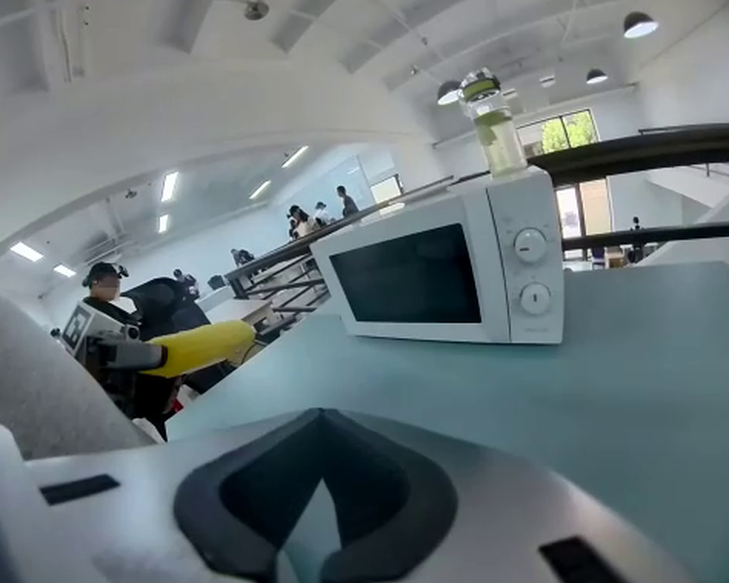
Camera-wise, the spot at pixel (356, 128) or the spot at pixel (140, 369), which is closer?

The spot at pixel (140, 369)

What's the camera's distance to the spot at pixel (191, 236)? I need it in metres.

5.07 m

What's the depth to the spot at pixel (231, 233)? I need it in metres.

5.56 m

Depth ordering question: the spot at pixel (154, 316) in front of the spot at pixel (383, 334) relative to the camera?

Nope

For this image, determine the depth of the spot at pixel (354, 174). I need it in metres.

5.19 m

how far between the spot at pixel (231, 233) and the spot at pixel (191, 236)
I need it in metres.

1.10 m

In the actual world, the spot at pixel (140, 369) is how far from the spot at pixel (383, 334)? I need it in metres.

0.43 m

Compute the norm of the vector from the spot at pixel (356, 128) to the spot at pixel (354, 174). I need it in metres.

1.75 m

